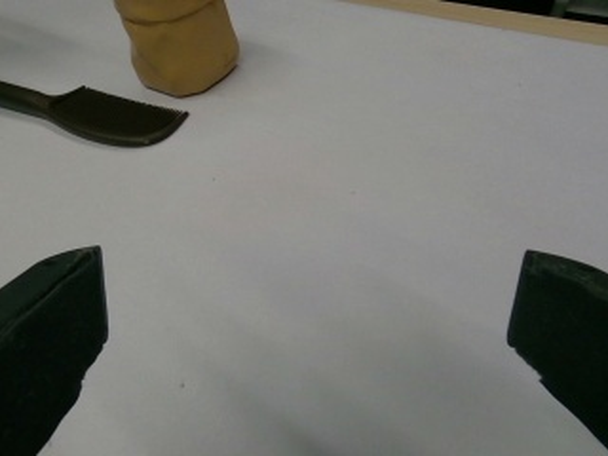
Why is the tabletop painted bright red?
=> It isn't red; it's whitish.
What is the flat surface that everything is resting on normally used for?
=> It is used for putting things on so they can be reached or worked with.
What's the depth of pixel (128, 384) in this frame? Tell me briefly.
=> 163 mm.
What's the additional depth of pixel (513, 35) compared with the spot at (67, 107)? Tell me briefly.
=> 59 mm more distance.
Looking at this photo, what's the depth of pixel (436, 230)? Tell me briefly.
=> Roughly 213 mm.
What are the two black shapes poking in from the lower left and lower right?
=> Gripper fingers
